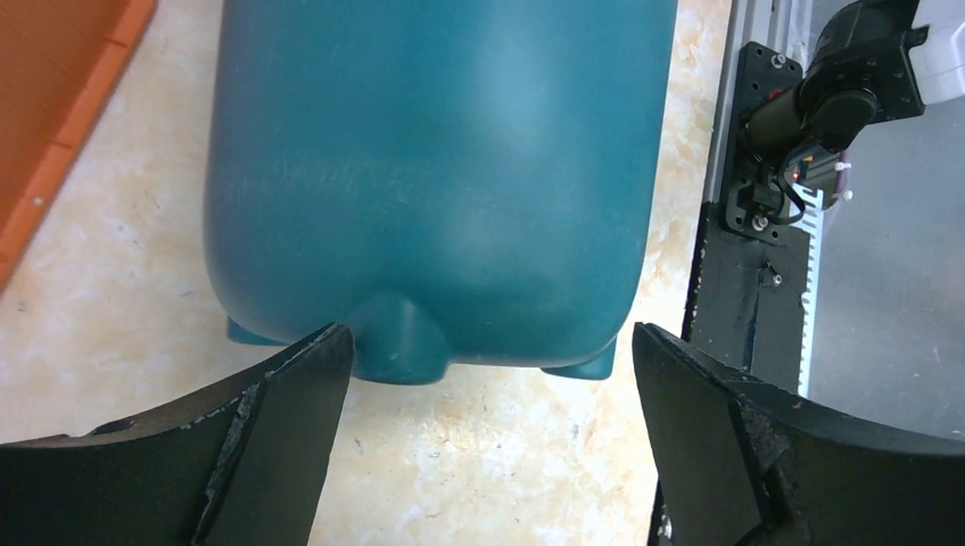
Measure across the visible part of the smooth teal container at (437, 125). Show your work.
Physical size: about 17.3 cm
Edges: (206, 192), (651, 192)
Apparent size = 651 - 206 = 445 px
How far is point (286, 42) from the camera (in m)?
0.167
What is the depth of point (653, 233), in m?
0.419
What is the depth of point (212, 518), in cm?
7.4
